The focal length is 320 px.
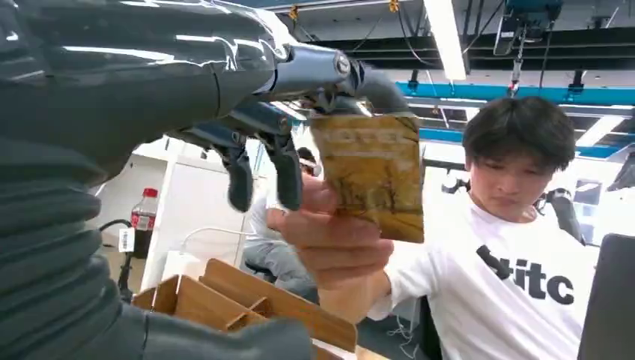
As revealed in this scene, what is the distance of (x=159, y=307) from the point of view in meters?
0.330

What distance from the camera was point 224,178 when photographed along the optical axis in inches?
25.43

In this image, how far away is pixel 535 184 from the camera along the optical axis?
2.163 ft

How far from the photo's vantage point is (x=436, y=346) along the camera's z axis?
0.738 m

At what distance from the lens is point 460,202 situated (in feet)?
2.524

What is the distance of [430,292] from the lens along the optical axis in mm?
714

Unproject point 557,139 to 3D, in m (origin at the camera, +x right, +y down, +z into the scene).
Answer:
(0.449, -0.082, 0.608)

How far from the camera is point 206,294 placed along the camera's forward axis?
1.057 ft

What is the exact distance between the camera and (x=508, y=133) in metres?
0.631

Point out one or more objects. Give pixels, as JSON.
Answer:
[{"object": "yellow-brown card", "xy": [370, 176]}]
